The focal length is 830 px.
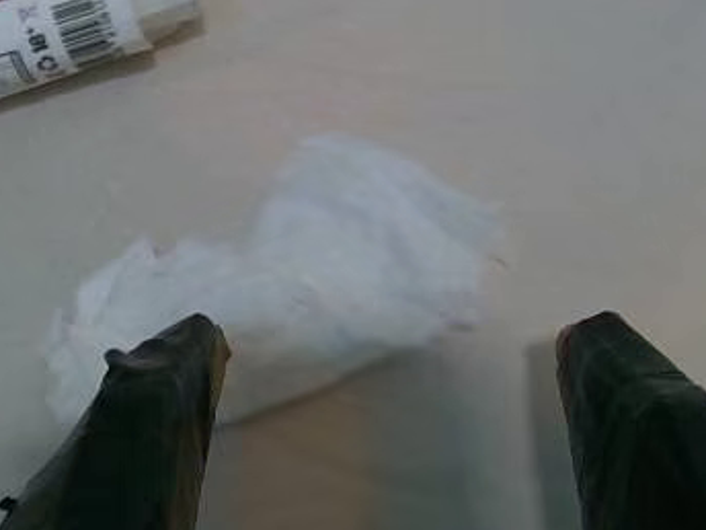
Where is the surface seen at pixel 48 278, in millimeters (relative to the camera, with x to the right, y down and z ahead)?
(-51, 2, 136)

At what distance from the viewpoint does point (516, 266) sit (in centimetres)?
12.0

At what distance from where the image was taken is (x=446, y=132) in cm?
13.4

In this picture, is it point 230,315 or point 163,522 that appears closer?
point 163,522

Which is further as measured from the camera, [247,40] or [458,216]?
[247,40]

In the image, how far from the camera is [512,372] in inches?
4.50

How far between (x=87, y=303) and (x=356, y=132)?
5.2 cm

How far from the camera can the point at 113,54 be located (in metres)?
0.157

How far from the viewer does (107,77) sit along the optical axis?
15.9 centimetres

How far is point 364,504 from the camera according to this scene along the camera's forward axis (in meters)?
0.108

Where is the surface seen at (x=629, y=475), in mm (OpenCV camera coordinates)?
(26, 20, 81)

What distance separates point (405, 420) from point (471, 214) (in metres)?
0.032

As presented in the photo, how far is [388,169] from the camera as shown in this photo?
0.129 m

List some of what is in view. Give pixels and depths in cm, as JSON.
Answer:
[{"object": "crumpled white tissue", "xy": [308, 270], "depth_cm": 11.6}]

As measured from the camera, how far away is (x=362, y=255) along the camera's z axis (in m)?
0.117

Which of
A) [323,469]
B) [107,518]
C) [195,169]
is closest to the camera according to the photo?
[107,518]

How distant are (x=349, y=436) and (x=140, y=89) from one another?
0.265 feet

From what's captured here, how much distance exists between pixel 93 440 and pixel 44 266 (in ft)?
0.233
